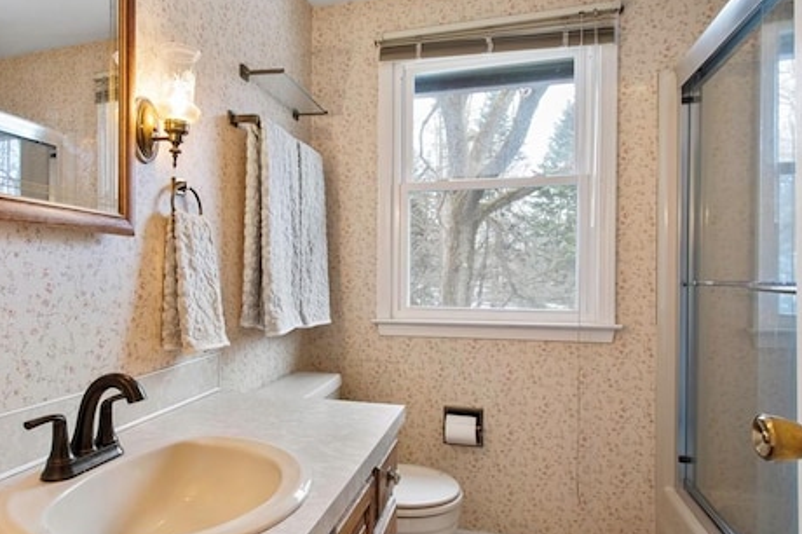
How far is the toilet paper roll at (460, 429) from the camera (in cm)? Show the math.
Edge pixels: (443, 429), (477, 429)
True size ~ 13.9 cm
Size in the image = 477 - 443 = 34 px
Focal length ~ 510 px
Depth = focal length * true size / size in the image = 510 * 13.9 / 34 = 208.5 cm
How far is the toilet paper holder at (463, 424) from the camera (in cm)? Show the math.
Edge pixels: (442, 427), (484, 427)
True size ~ 17.4 cm
Size in the image = 484 - 442 = 42 px
Depth = focal length * true size / size in the image = 510 * 17.4 / 42 = 211.3 cm
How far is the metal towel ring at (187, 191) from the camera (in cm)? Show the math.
Edge pixels: (173, 176), (173, 212)
True size ~ 9.7 cm
Size in the image = 212 - 176 = 36 px
Depth = focal length * true size / size in the image = 510 * 9.7 / 36 = 137.4 cm
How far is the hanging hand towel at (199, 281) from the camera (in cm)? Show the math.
Edge pixels: (185, 210), (196, 352)
True size ~ 36.6 cm
Size in the image = sqrt((196 - 185)**2 + (352 - 210)**2) = 142 px
Depth = focal length * true size / size in the image = 510 * 36.6 / 142 = 131.5 cm
